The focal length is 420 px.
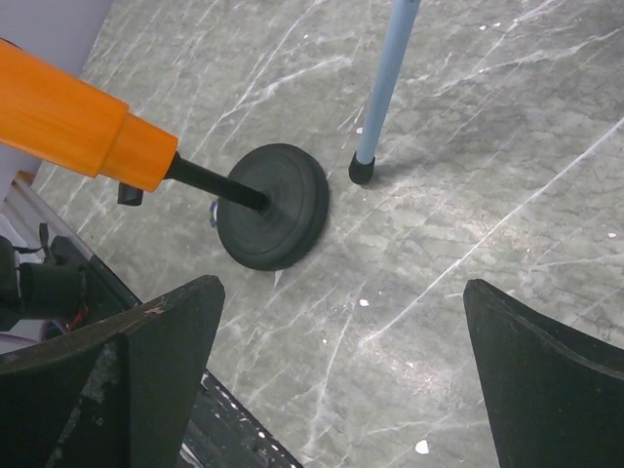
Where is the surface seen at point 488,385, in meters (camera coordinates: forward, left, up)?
(0.116, -0.050, -0.043)

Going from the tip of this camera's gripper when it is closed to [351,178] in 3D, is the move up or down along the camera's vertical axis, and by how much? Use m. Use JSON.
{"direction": "up", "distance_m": 0.062}

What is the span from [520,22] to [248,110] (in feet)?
0.860

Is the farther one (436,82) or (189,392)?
(436,82)

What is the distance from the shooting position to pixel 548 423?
0.079 m

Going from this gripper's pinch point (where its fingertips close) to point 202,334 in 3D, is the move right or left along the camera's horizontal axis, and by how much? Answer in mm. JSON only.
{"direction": "left", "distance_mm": 44}

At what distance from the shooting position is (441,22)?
0.328m

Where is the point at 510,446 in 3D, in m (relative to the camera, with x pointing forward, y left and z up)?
(0.099, -0.049, -0.052)

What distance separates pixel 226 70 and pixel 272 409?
348mm

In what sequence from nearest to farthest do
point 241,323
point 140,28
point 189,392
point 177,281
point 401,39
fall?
point 189,392, point 401,39, point 241,323, point 177,281, point 140,28

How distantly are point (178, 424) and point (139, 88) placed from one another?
0.535 metres

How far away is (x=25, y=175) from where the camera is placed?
705mm

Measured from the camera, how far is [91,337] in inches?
3.66

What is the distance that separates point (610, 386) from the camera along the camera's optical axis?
58mm

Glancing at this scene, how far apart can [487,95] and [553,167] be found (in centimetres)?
7.3

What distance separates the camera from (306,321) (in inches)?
13.74

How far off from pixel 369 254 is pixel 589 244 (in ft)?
0.497

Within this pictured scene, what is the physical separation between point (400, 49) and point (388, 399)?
0.754 feet

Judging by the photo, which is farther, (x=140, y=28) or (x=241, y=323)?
(x=140, y=28)

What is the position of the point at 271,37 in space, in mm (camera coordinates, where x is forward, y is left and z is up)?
(439, 41, 202)

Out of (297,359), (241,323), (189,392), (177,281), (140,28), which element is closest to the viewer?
(189,392)

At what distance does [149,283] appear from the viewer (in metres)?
0.477

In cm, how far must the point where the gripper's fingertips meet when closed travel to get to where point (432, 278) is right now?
16.4

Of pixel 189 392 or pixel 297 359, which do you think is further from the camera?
pixel 297 359

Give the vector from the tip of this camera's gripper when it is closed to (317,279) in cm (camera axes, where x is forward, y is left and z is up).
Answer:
(20.1, 0.5, -1.9)

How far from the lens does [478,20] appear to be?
1.014 ft

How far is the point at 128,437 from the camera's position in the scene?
94mm
